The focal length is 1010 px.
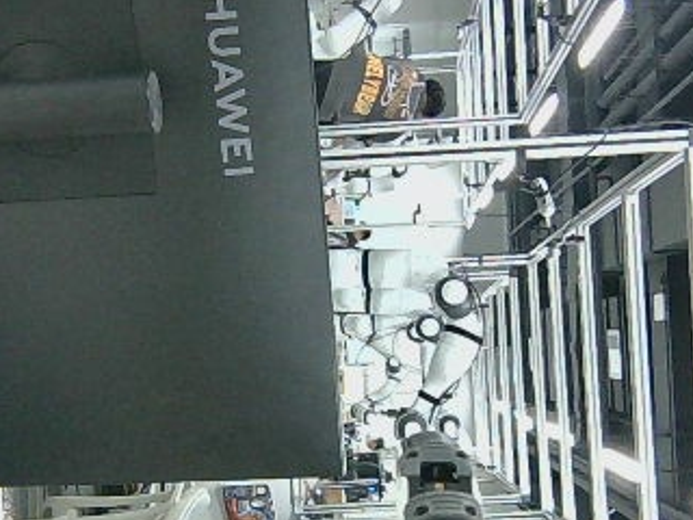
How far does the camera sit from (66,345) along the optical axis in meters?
0.666

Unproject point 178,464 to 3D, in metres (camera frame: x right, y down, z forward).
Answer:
(-0.117, 0.142, 0.688)

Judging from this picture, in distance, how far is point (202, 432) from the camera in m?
0.677

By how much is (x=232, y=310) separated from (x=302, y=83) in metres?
0.151

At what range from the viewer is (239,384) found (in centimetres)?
66.4

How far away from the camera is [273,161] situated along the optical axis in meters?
0.618

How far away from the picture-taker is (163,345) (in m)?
0.660

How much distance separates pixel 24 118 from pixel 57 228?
0.114 m

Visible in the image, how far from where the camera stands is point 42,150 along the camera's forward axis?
2.060ft

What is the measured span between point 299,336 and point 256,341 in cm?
2.9

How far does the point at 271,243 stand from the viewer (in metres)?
0.637

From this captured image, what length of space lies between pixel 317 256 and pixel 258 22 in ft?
0.474

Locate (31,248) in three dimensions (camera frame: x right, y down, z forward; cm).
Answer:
(-20.2, -0.7, 64.9)

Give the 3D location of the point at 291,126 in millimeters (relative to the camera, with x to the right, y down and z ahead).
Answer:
(-33, -79, 610)

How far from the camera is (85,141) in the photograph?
614mm

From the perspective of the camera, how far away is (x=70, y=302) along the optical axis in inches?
25.86

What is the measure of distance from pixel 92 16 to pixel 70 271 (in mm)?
160
